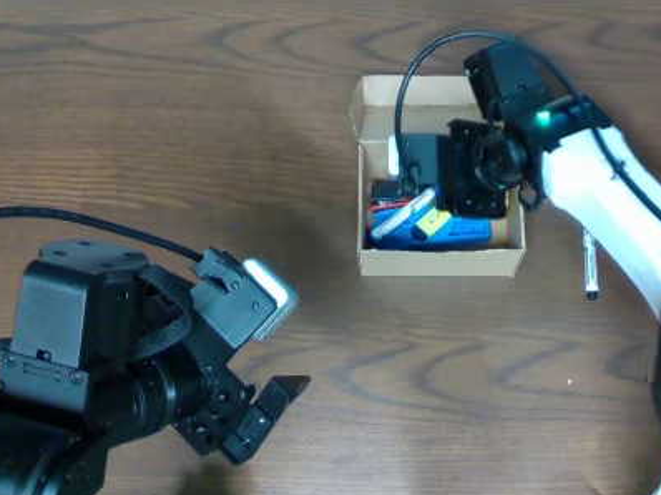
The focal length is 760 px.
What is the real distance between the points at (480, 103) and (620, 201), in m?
0.21
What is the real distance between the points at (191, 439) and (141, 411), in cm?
7.3
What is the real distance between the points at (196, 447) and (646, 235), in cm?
34.2
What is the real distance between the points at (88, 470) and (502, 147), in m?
0.40
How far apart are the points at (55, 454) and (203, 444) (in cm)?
16.0
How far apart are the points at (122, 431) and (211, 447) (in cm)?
8.1
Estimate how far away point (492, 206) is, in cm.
79.2
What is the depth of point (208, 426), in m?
0.51
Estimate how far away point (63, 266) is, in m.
0.39
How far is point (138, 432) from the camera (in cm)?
46.4
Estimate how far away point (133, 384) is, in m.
0.45
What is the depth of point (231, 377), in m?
0.50
